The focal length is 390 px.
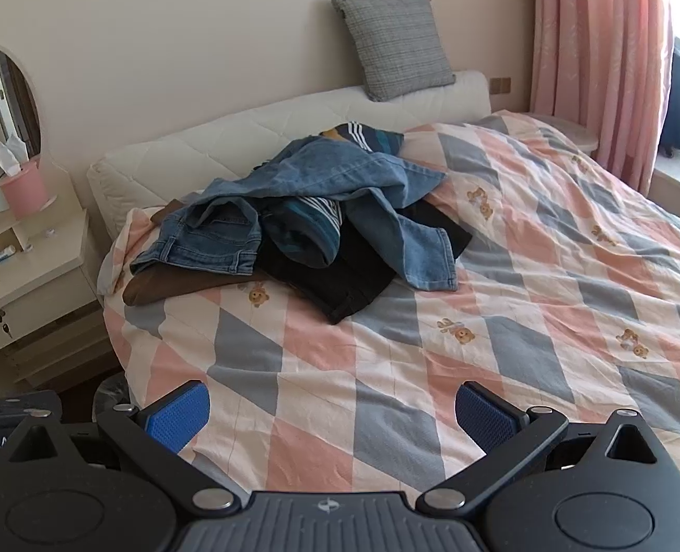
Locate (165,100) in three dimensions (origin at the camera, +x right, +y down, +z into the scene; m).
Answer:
(-0.530, -0.548, 1.022)

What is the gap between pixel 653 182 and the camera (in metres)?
1.371

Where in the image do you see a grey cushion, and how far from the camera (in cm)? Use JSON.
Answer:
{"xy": [390, 42], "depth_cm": 115.7}

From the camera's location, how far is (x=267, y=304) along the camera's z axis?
0.659 meters

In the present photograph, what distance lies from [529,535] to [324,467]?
1.567 feet

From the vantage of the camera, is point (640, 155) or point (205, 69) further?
point (640, 155)

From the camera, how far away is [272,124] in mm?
1089

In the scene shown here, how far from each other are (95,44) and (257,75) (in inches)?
21.28

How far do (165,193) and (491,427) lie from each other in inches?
41.71

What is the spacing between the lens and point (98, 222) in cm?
106.4

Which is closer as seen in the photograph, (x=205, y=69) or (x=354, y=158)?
(x=354, y=158)

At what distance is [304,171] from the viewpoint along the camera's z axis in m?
0.705

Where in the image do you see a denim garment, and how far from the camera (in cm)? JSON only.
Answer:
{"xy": [385, 188], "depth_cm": 70.4}

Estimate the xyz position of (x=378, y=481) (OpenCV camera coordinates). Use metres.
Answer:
(0.051, 0.260, 0.444)

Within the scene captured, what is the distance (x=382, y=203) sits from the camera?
2.215 ft

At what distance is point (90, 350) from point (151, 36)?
111.8 cm

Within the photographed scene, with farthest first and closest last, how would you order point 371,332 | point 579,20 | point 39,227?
point 579,20 → point 39,227 → point 371,332

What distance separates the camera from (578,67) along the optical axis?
1455 millimetres

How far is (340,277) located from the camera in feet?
2.246
